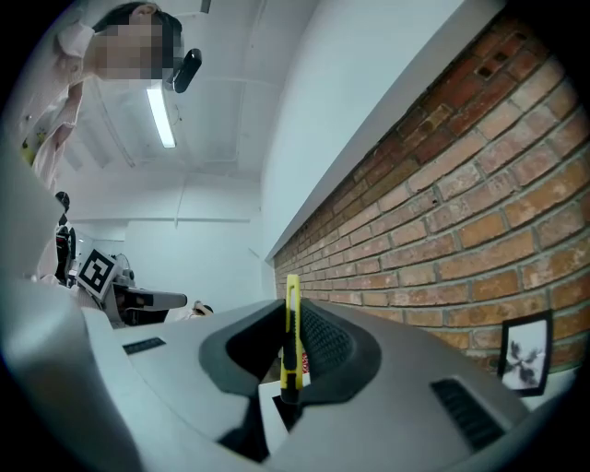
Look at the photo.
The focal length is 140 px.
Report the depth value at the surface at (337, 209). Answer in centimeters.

Close to 63.8cm.

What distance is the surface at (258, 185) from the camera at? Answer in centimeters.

264.4cm from the camera.

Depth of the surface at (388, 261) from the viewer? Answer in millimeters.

387mm or so.

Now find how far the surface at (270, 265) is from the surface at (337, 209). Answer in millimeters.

Approximately 1660mm.

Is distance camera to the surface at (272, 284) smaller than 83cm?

no

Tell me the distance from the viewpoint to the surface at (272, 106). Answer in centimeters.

143.2cm or so.

